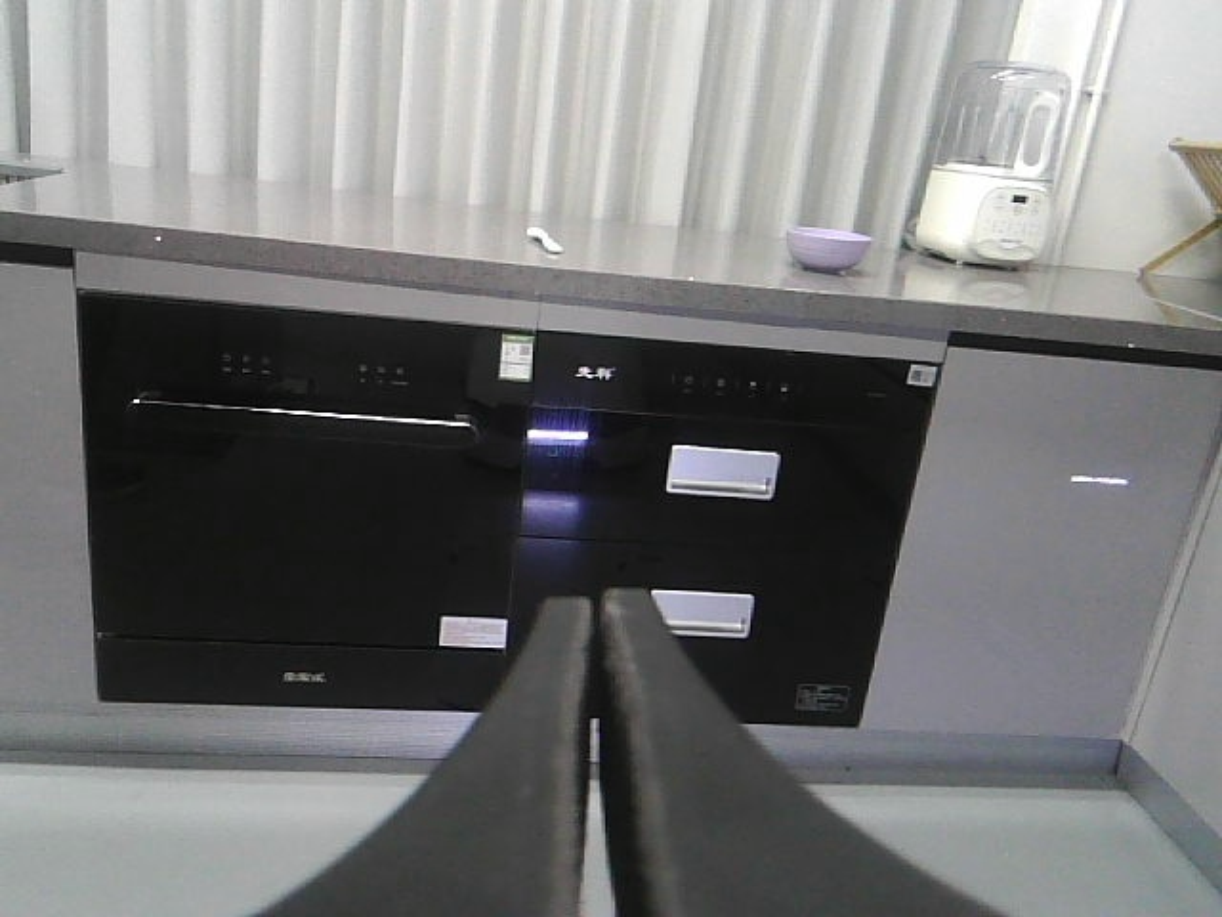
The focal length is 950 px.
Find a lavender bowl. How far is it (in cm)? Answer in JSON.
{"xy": [827, 247], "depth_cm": 142.1}
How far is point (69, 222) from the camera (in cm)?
116.3
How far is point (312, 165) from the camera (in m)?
1.82
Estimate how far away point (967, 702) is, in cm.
155.1
